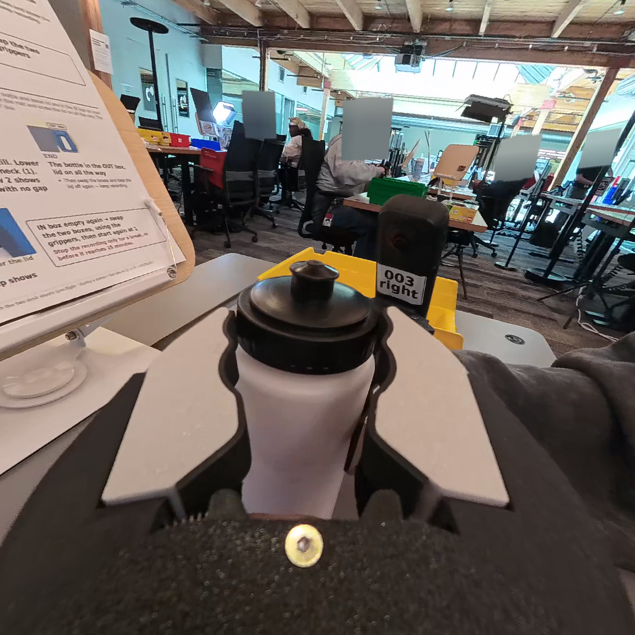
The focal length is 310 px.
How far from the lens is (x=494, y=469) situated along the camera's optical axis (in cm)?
6.4

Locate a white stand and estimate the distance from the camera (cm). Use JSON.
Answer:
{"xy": [23, 398], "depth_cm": 30.6}

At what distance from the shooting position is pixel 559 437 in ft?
0.999

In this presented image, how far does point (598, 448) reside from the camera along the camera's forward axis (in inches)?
11.92

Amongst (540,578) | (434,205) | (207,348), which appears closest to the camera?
(540,578)

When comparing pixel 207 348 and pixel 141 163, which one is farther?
pixel 141 163

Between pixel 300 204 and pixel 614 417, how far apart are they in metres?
5.033

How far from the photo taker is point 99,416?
0.073m

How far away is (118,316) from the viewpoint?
0.481 metres

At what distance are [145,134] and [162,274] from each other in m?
3.098

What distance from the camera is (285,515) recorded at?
147mm

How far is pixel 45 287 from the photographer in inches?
9.40

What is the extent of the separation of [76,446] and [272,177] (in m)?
4.062

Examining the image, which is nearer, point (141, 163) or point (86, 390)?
point (86, 390)

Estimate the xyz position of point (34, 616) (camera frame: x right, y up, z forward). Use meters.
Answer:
(-0.041, -0.044, 0.041)

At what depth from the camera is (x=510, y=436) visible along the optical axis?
7.1cm

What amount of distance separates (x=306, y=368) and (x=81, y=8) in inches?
255.35

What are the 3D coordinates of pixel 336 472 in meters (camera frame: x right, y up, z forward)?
(0.010, -0.080, 0.155)
